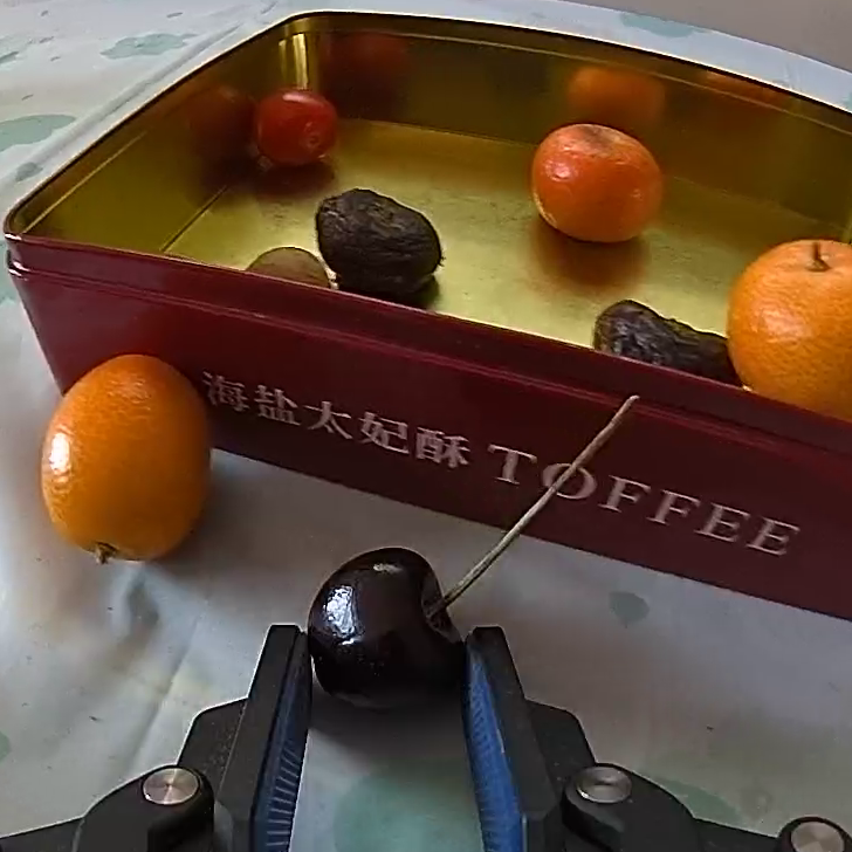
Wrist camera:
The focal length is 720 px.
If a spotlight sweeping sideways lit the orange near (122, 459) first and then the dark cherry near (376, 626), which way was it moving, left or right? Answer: Right
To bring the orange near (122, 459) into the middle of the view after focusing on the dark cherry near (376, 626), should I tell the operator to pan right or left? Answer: Left
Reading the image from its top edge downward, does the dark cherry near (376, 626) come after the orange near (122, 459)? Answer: Yes
